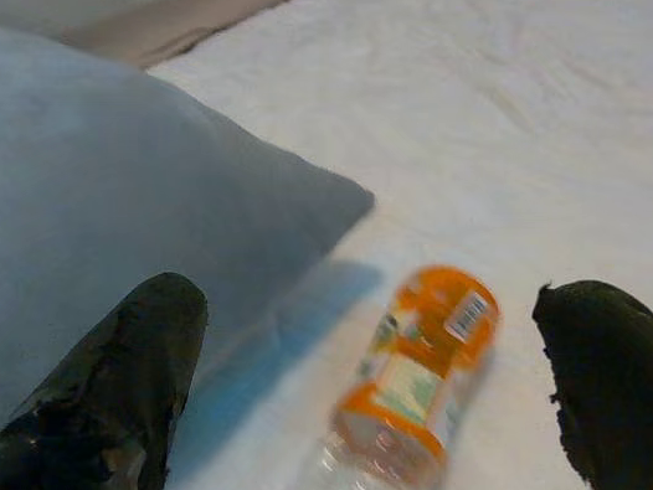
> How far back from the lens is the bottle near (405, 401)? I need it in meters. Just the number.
0.202
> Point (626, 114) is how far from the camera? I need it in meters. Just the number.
0.439
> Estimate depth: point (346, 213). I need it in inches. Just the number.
10.4
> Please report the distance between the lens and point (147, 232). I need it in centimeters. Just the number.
19.5
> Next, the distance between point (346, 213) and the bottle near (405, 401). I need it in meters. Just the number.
0.104
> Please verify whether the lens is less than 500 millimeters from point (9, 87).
Yes
